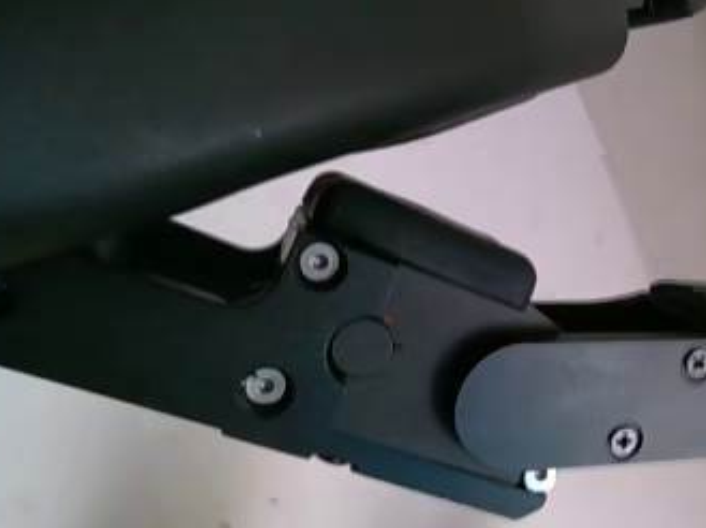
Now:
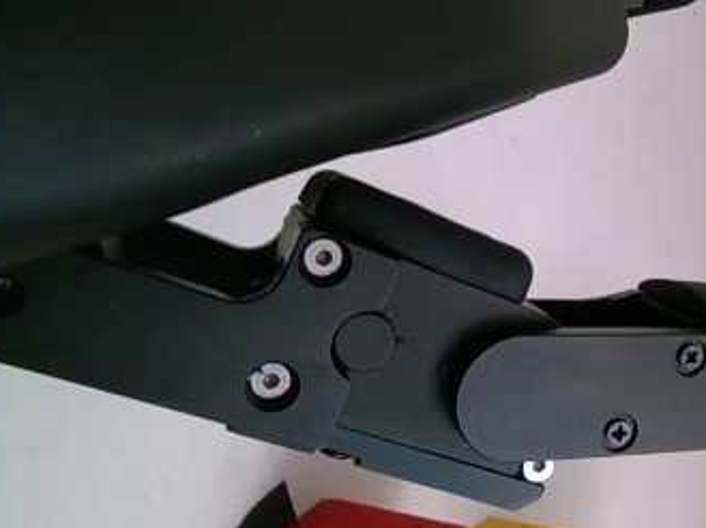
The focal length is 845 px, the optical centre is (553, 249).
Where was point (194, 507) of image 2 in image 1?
out of view
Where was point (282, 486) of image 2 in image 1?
out of view
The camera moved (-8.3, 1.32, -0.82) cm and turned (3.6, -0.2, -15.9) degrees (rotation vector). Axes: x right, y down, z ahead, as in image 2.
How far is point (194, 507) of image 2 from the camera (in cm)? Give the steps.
Same point in image 1: out of view, so can't triangulate
Depth ≈ 19.8 cm
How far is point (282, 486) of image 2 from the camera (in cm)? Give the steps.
Same point in image 1: out of view, so can't triangulate
Depth ≈ 22.5 cm
